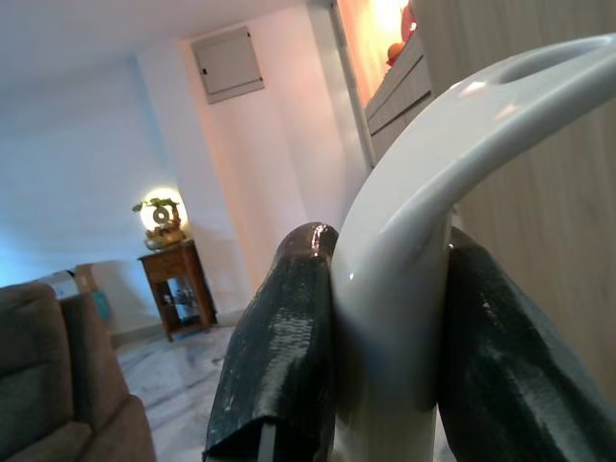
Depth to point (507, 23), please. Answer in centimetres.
93.5 cm

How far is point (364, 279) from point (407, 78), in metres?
1.356 m

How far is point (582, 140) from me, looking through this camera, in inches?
37.1 in

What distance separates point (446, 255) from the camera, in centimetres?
6.4 cm

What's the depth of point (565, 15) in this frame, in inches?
36.2 in

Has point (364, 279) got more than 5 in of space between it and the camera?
No

